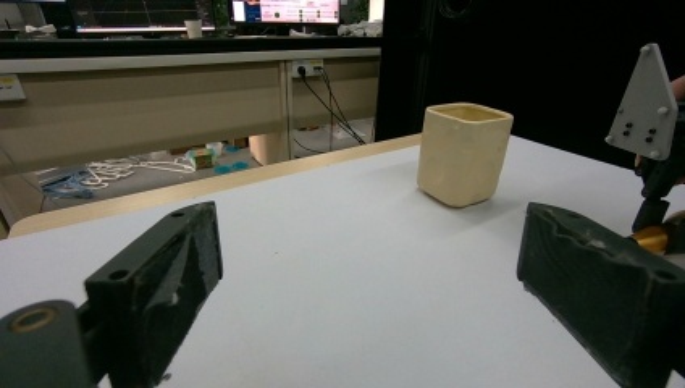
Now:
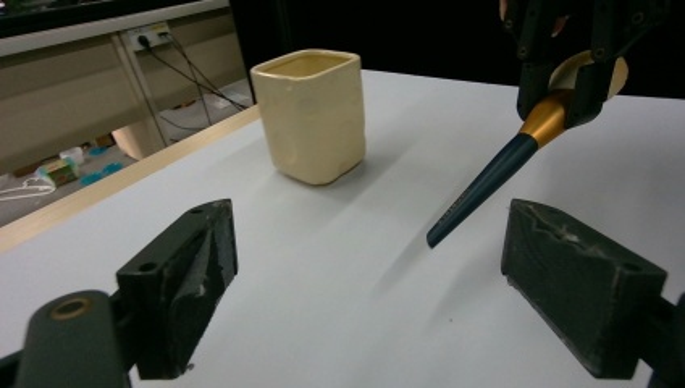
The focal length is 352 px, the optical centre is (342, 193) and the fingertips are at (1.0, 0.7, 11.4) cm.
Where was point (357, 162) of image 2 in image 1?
[485, 198]
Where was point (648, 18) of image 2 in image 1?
out of view
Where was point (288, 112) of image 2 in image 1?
[448, 144]
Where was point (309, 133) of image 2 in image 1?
[459, 163]
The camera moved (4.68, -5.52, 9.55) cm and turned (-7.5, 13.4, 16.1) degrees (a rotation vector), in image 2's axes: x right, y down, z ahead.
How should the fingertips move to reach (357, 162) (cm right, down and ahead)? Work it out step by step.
In image 1: (485, 198)
Lens distortion: small
Corrected for the turn = (485, 198) rotated by (7.5, -13.4, -16.1) degrees = (388, 126)
Shift in y = 126 - 162 = -36 px
Pixels from centre = 126 - 193 = -67 px
Depth = (focal length × move down - pixels from centre × move ahead) / shift = (352 × (-5.52) - (-67) × 9.55) / (-36) = (-1943.04 - (-639.85)) / (-36) = -1303.19 / (-36) = 36.2 cm
Right of the camera = (x - centre x) × depth / focal length = (357 - 342) × 36.2 / 352 = 1.5 cm
Down from the camera = (y - centre y) × depth / focal length = (162 - 193) × 36.2 / 352 = -3.2 cm
From the fingertips = (right, down, depth) - fingertips = (1.5, -3.2, 36.2) - (1.0, 0.7, 11.4) = (0.5, -3.9, 24.8) cm
If I closed now, would that point be between the fingertips? no
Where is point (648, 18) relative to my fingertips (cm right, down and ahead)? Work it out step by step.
In image 1: out of view, so can't triangulate
Depth by eye ≈ 18.0 cm
Right of the camera ≈ 15.8 cm
Down from the camera ≈ -9.0 cm
From the fingertips = (right, down, depth) - fingertips = (15.8, -9.0, 18.0) - (1.0, 0.7, 11.4) = (14.8, -9.7, 6.6) cm
If I closed now, would that point be between the fingertips? no
